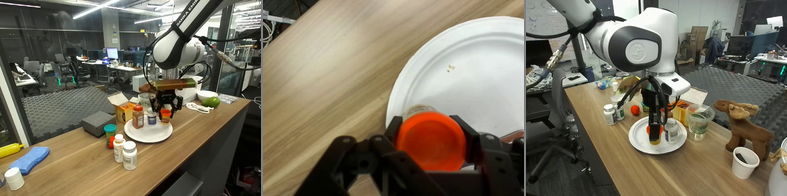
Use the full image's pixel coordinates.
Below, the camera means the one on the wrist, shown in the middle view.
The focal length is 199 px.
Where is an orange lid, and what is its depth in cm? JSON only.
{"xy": [431, 141], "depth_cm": 15.0}
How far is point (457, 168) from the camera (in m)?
0.145
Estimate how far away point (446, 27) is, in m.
0.211
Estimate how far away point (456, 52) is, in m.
0.208
